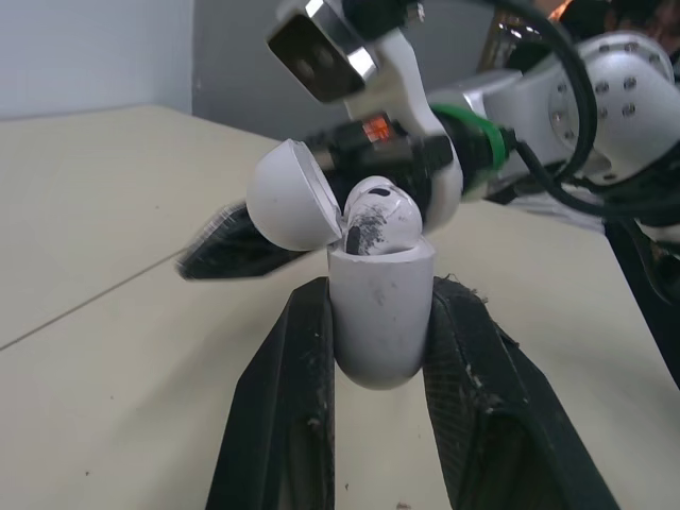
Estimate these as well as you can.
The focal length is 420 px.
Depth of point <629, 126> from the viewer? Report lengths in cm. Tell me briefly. Looking through the camera, point <629, 126> is about 21.0 cm away.
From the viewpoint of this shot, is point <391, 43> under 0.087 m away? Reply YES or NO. NO
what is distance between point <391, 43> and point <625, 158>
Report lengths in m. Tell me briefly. Measured in 3D, the distance from point <391, 43> to point <625, 158> is 0.146 m.
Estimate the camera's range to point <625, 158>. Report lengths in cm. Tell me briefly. The z-distance from the camera to point <625, 158> is 22.1 cm.
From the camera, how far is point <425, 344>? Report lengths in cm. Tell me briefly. The distance between the lens and point <425, 344> is 8.0 cm.
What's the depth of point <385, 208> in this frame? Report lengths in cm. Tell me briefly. Point <385, 208> is at a depth of 7.7 cm.
